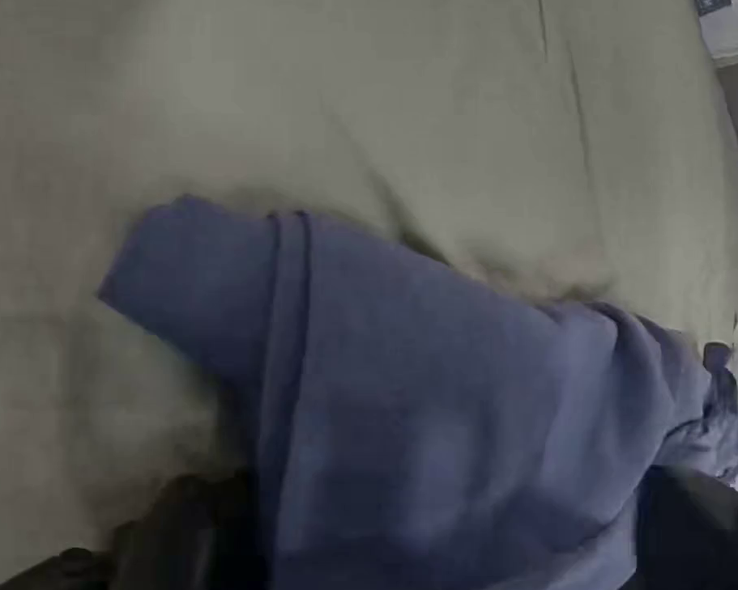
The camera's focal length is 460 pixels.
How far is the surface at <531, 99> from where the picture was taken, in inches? 7.4 in
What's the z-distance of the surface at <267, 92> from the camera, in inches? 4.0 in
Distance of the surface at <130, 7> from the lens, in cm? 7.7 cm
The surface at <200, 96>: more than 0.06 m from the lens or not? Yes
